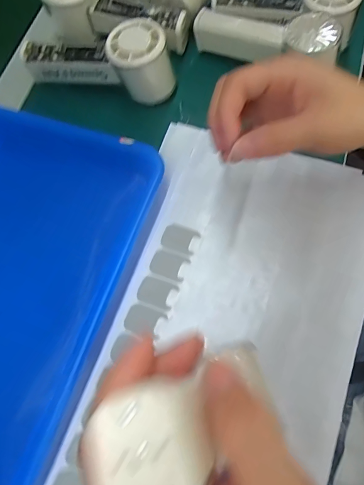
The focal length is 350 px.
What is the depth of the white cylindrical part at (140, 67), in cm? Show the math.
Opposite edges: (129, 19), (151, 105)
Actual size ≈ 9.0 cm
Size in the image = √((151 - 129)² + (105 - 19)²) = 89 px
Depth = focal length · actual size / size in the image = 350 · 9.0 / 89 = 35.4 cm
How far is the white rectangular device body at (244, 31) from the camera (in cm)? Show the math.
Opposite edges: (193, 26), (282, 47)
Actual size ≈ 9.6 cm
Size in the image = √((282 - 193)² + (47 - 26)²) = 91 px
Depth = focal length · actual size / size in the image = 350 · 9.6 / 91 = 36.9 cm
